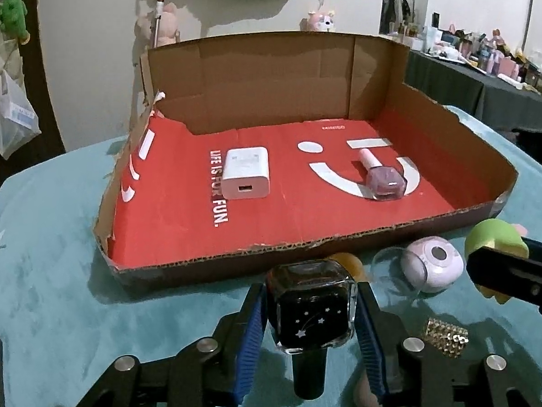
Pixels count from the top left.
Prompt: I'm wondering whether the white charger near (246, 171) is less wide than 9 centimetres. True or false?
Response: true

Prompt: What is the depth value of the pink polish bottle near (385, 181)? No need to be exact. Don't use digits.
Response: twenty-seven centimetres

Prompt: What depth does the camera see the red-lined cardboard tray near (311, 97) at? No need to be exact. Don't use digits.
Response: thirty-eight centimetres

